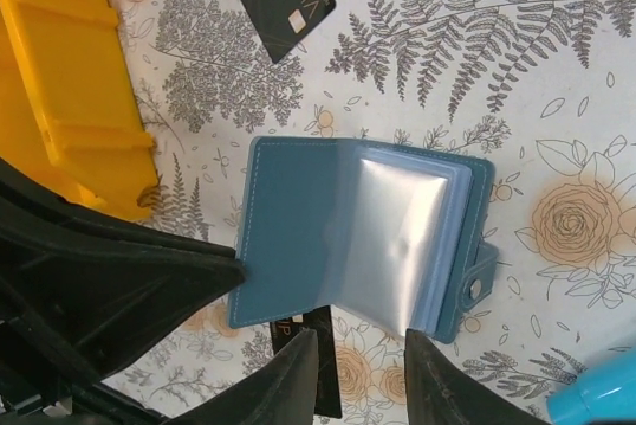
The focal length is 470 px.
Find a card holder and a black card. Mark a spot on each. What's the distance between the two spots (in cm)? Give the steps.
Card holder: pixel (331, 236), depth ≈ 26.4 cm
Black card: pixel (284, 14), depth ≈ 27.7 cm
Difference in the image plane ≈ 13.8 cm
Depth difference = 27.7 − 26.4 = 1.3 cm
Distance = √(difference in the image plane² + depth difference²) = √(13.8² + 1.3²) = 13.9 cm
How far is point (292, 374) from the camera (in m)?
0.104
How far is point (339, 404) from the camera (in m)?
0.322
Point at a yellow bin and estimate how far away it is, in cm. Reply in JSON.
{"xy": [63, 123], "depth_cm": 28.4}
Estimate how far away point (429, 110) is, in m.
0.250
